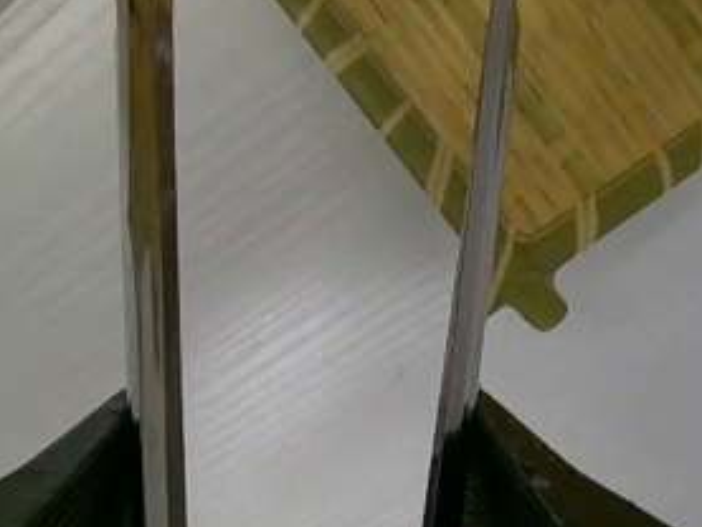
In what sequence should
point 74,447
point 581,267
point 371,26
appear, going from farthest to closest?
1. point 581,267
2. point 371,26
3. point 74,447

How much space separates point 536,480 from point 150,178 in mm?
146

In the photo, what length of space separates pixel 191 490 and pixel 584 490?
0.558 feet

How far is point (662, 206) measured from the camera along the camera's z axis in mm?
229

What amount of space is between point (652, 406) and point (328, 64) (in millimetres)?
115

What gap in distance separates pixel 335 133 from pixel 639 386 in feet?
0.315

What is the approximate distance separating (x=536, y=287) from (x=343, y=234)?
0.163 feet

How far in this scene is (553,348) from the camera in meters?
0.241

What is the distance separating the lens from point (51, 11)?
22.2 centimetres

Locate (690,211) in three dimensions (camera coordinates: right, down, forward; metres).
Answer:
(0.077, -0.012, 0.228)

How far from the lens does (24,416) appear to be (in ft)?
0.835

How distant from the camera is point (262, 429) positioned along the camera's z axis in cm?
25.2

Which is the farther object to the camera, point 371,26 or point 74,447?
point 371,26

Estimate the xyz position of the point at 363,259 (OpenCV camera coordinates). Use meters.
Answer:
(0.003, -0.001, 0.236)

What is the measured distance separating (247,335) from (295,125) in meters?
0.054

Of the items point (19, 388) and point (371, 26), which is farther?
point (19, 388)

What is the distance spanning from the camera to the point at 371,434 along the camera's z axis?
25.1 cm

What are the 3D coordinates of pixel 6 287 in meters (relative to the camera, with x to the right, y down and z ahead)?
(-0.085, 0.006, 0.243)

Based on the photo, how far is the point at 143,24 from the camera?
8.71 inches

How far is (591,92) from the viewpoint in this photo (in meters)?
0.212

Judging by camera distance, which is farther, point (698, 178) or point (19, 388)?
point (19, 388)

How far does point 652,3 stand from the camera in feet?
0.683

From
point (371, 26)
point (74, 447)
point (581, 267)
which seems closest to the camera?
point (74, 447)
